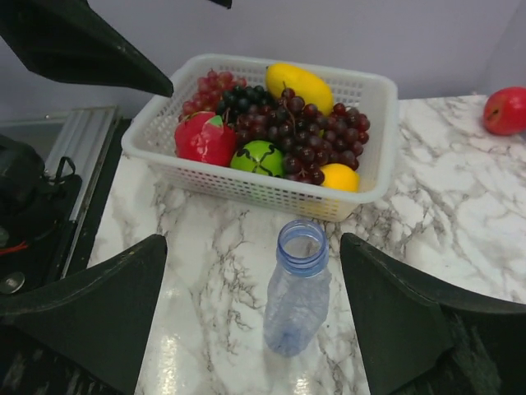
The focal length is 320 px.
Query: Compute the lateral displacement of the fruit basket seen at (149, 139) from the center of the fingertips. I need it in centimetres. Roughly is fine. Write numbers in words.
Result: Left sixteen centimetres
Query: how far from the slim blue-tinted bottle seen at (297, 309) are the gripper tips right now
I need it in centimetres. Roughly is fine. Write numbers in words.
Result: Thirteen centimetres
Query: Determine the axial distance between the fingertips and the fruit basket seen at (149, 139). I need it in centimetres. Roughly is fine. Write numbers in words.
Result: Twenty-nine centimetres
